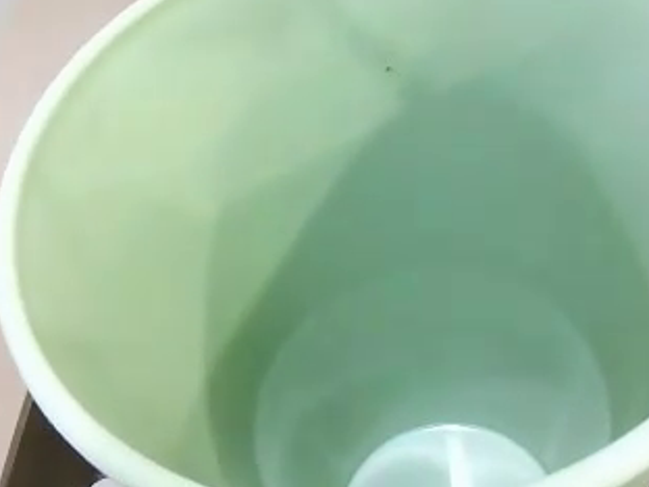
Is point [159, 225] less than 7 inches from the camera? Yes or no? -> Yes.
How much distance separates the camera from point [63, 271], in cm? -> I'd say 9.6 centimeters.
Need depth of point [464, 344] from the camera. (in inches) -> The camera is 6.5 inches from point [464, 344].
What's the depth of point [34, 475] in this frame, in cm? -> 21.5 centimeters from the camera.
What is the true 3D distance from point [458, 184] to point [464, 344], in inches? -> Roughly 1.7 inches.
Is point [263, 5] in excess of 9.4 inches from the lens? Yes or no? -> No.
